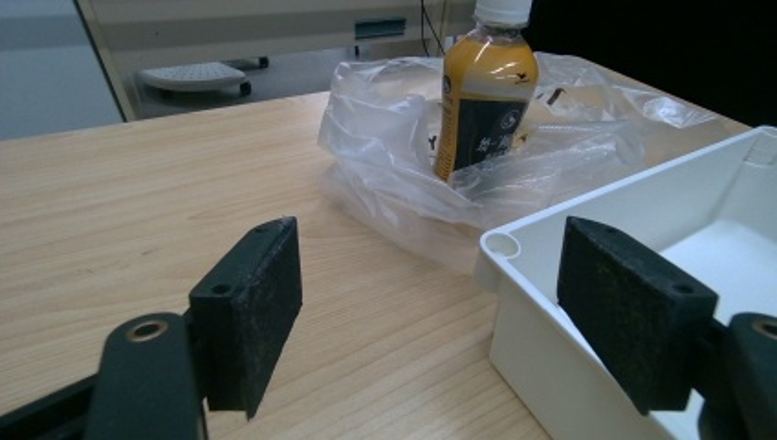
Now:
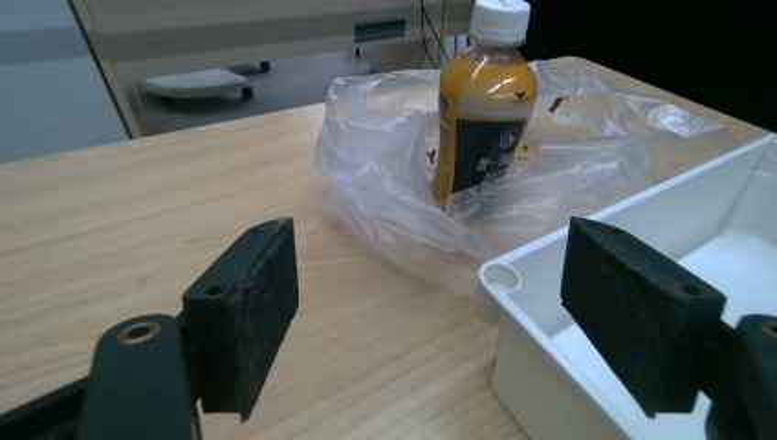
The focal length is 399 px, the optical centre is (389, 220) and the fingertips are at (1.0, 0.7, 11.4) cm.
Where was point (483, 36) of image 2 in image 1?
[487, 17]
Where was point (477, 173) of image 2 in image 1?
[478, 153]
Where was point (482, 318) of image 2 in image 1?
[482, 285]
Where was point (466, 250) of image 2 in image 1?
[468, 221]
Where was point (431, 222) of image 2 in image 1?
[434, 194]
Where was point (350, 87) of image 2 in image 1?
[355, 71]
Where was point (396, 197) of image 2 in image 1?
[400, 170]
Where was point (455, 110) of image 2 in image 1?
[458, 91]
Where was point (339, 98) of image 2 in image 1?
[345, 79]
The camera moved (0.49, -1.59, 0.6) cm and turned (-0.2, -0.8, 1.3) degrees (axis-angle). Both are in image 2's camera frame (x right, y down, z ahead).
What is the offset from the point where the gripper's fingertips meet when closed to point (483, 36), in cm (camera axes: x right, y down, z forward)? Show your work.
In image 1: (487, 17)
Lens distortion: small
With the camera's turn undone = (487, 17) rotated by (0.2, 0.8, -1.3) degrees = (488, 12)
Parallax in y = 12 - 36 = -24 px
Pixels from centre = 12 - 220 = -208 px
Depth = (focal length * move down - pixels from centre * move ahead) / parallax = (399 * (-1.59) - (-208) * 0.6) / (-24) = (-634.41 - (-124.8)) / (-24) = -509.61 / (-24) = 21.2 cm
Right of the camera = (x - centre x) * depth / focal length = (483 - 389) * 21.2 / 399 = 5.0 cm
Down from the camera = (y - centre y) * depth / focal length = (36 - 220) * 21.2 / 399 = -9.8 cm
Offset = (right, down, depth) - fingertips = (5.0, -9.8, 21.2) - (1.0, 0.7, 11.4) = (4.0, -10.5, 9.8) cm
Is that point where the fingertips would close? no
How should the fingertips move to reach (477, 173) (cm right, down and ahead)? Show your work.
In image 1: (478, 153)
Lens distortion: small
With the camera's turn undone = (478, 153) rotated by (0.2, 0.8, -1.3) degrees = (482, 149)
Parallax in y = 149 - 173 = -24 px
Pixels from centre = 149 - 220 = -71 px
Depth = (focal length * move down - pixels from centre * move ahead) / parallax = (399 * (-1.59) - (-71) * 0.6) / (-24) = (-634.41 - (-42.6)) / (-24) = -591.81 / (-24) = 24.7 cm
Right of the camera = (x - centre x) * depth / focal length = (477 - 389) * 24.7 / 399 = 5.4 cm
Down from the camera = (y - centre y) * depth / focal length = (173 - 220) * 24.7 / 399 = -2.9 cm
Offset = (right, down, depth) - fingertips = (5.4, -2.9, 24.7) - (1.0, 0.7, 11.4) = (4.4, -3.6, 13.3) cm
Is that point where the fingertips would close? no
